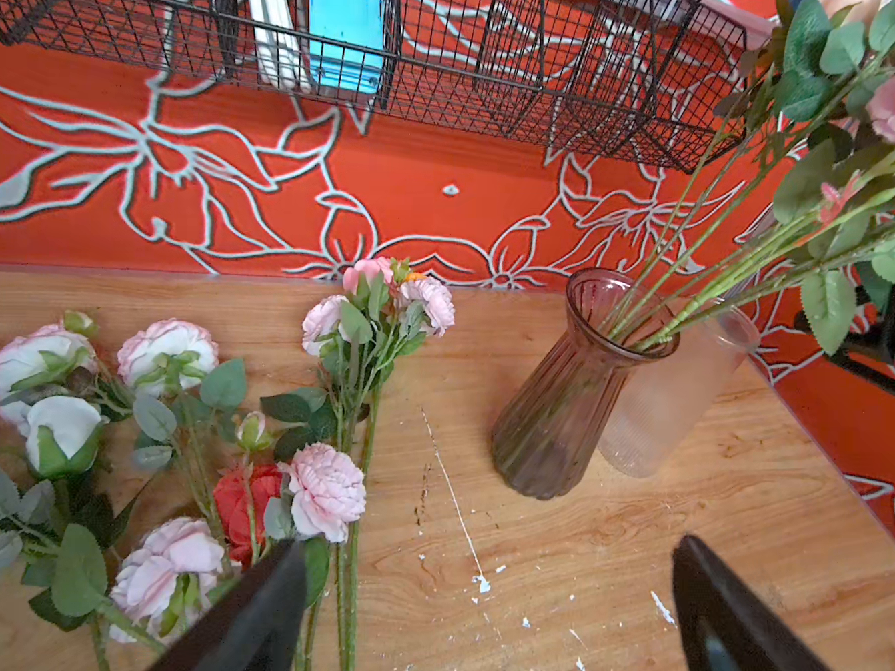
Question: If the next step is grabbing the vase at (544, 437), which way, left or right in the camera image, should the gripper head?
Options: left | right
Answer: right

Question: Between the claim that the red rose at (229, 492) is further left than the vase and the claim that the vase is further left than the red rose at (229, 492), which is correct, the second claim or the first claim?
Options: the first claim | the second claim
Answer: the first claim

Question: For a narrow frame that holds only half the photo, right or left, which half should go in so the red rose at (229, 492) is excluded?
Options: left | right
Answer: right

